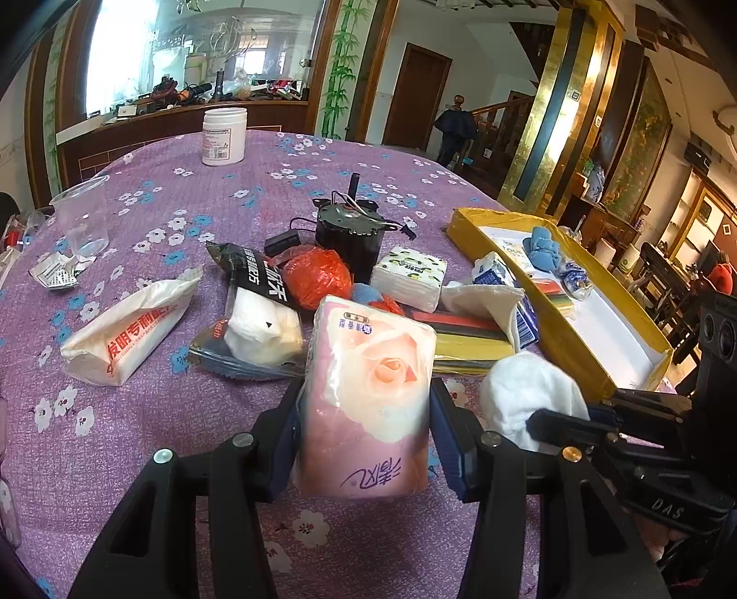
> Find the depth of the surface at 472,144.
roughly 307.9 cm
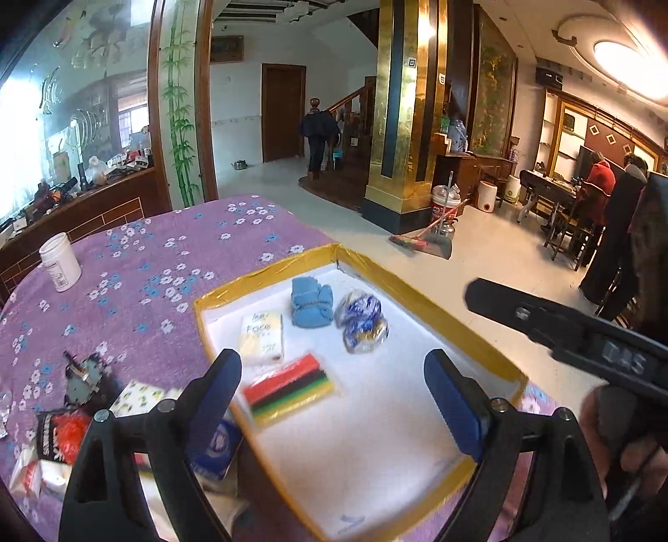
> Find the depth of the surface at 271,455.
roughly 18.1 cm
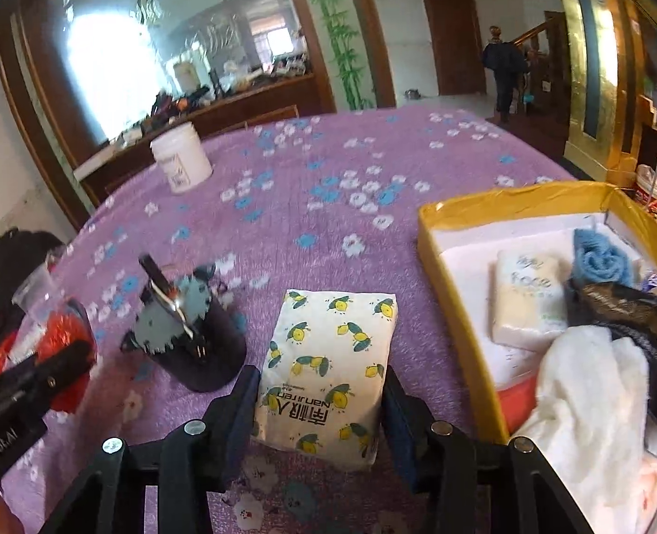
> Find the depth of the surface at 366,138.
roughly 44.6 cm
